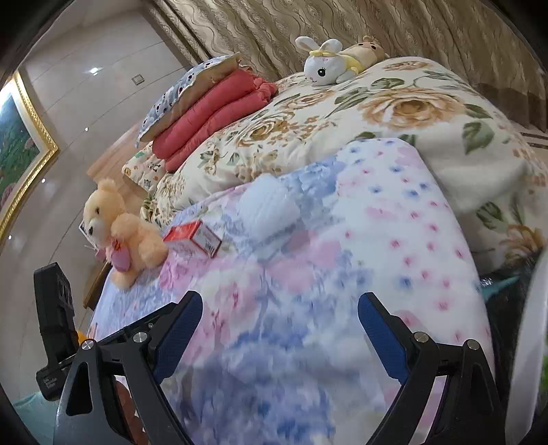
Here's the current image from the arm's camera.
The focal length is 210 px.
<question>Which is nearest the camera out of the spot at pixel [350, 104] and the spot at pixel [128, 94]?</question>
<answer>The spot at pixel [350, 104]</answer>
<question>Camera distance of the spot at pixel [141, 119]?</question>
<answer>1.087 m</answer>
<question>Distance, the spot at pixel [350, 104] to the spot at pixel [224, 322]?</question>
<answer>0.399 m</answer>
<question>Quick check: how far is the spot at pixel [141, 119] from the spot at pixel [141, 140]?</question>
<answer>0.633 m</answer>
<question>Which is farther out, the spot at pixel [151, 248] or the spot at pixel [141, 140]?</question>
<answer>The spot at pixel [141, 140]</answer>
<question>How far off is the spot at pixel [151, 248] from the spot at pixel [331, 163]?</question>
<answer>0.329 m</answer>
<question>what depth is the spot at pixel [224, 322] at</question>
<answer>0.187 m</answer>
<question>Give the depth of the spot at pixel [331, 163] relative to the camera.</question>
<answer>0.268 m</answer>
